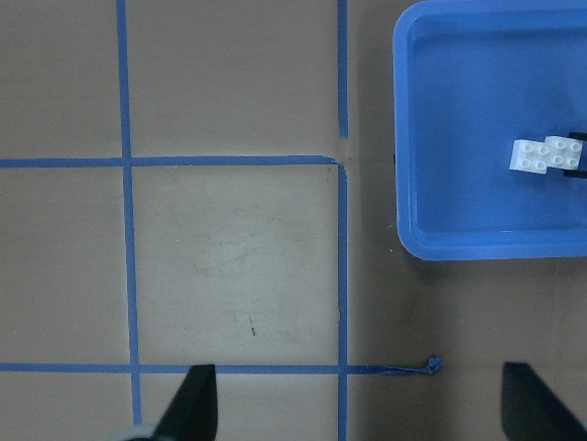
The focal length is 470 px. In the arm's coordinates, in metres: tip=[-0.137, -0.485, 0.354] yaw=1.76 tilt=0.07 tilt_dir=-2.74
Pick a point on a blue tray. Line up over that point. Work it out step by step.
Blue tray: at (494, 72)
Where the gripper would land: (344, 238)
Offset right in the image ≈ 0.164 m
Offset up in the image ≈ 0.176 m
Image right, in the arm's axes = (cos(yaw), sin(yaw)) = (cos(1.76), sin(1.76)) = (-0.188, 0.982)
Image up, in the arm's axes = (-sin(yaw), cos(yaw)) = (-0.982, -0.188)
Move = offset right * image right + offset up * image up = 0.164 * (-0.188, 0.982) + 0.176 * (-0.982, -0.188) = (-0.204, 0.128) m
Goal = tip + move = (-0.137, -0.485) + (-0.204, 0.128) = (-0.341, -0.357) m
Length of the move = sqrt((-0.204)^2 + 0.128^2) = 0.241 m
Lined up to begin with (within 0.02 m)? 0.241 >= 0.02, so no
